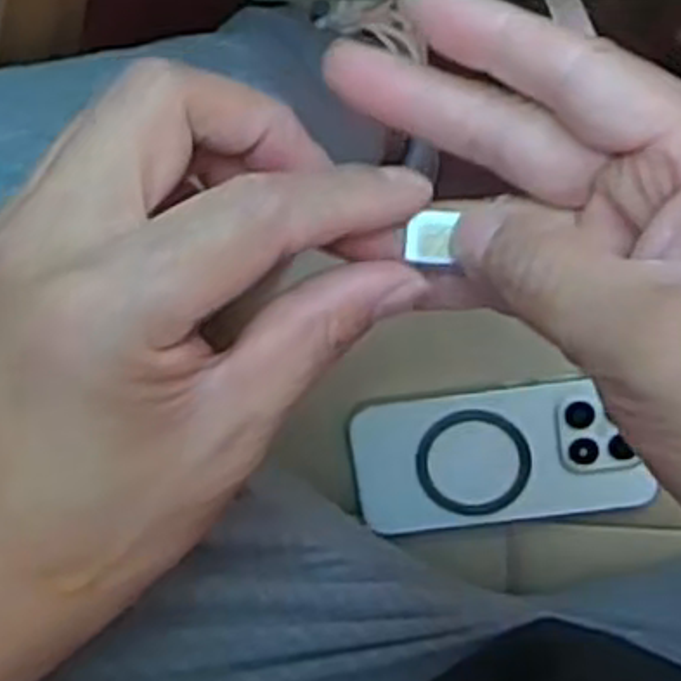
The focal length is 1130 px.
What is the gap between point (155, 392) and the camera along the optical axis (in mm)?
239

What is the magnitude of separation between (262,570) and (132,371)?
205 mm

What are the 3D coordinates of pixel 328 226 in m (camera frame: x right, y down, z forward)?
(-0.003, -0.026, 0.250)

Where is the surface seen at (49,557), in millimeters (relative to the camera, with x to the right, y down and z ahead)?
(-60, 44, 248)

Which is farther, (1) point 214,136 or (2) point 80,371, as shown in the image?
(1) point 214,136

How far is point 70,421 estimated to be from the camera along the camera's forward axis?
0.759 ft

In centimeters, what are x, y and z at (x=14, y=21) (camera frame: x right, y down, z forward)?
(-14.0, -13.8, 48.7)

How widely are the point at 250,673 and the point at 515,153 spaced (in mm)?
235

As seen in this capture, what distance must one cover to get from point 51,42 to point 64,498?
1.178 feet

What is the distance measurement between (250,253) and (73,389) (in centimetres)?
4.4

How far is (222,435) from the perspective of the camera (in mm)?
256

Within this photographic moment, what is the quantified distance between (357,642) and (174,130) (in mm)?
251

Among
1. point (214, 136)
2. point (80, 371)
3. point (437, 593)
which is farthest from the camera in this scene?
point (437, 593)

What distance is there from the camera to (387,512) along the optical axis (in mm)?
589

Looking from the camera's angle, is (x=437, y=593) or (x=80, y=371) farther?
(x=437, y=593)

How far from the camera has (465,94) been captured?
10.44 inches

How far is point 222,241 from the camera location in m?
0.238

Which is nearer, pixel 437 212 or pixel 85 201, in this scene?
pixel 85 201

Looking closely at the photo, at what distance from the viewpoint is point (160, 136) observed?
25.2 cm

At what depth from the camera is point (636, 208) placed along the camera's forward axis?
246mm

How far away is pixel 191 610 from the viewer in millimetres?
397

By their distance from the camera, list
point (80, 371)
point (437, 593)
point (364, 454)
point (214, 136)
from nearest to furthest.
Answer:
point (80, 371)
point (214, 136)
point (437, 593)
point (364, 454)

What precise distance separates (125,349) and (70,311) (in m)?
0.013
